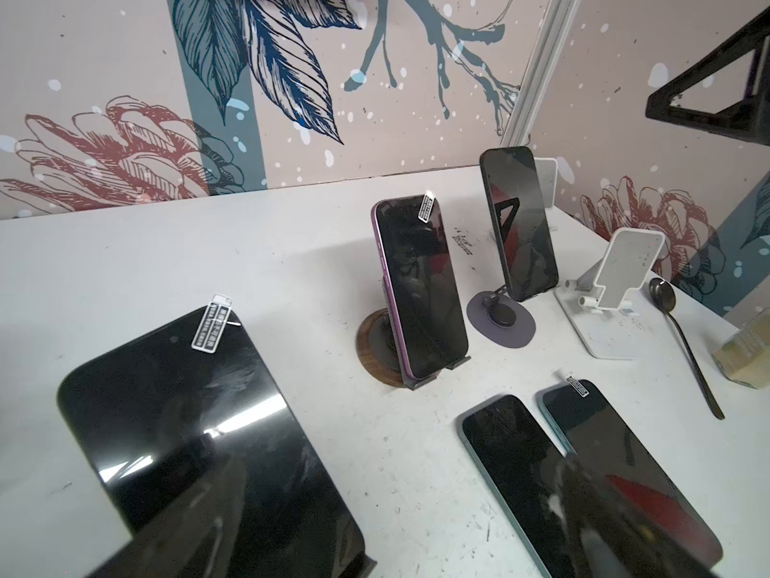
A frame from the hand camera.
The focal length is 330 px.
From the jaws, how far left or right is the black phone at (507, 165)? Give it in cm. Right 11.7 centimetres.
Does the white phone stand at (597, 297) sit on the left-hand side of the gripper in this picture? No.
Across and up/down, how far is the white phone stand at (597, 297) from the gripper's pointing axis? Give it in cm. Right 24.4 centimetres, down 10.3 centimetres.
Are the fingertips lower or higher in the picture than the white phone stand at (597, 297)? Lower.
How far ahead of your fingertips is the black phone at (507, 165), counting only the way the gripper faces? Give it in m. Approximately 0.287 metres.
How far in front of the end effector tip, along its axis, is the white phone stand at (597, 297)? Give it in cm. Approximately 27.6 centimetres.
